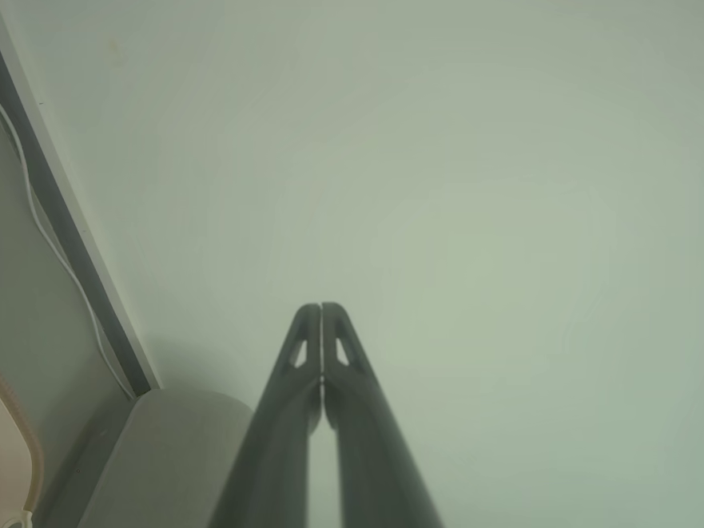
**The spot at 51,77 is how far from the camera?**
55.3 cm.

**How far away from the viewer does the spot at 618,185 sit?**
63.7 cm.

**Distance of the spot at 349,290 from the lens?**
74.6 cm.

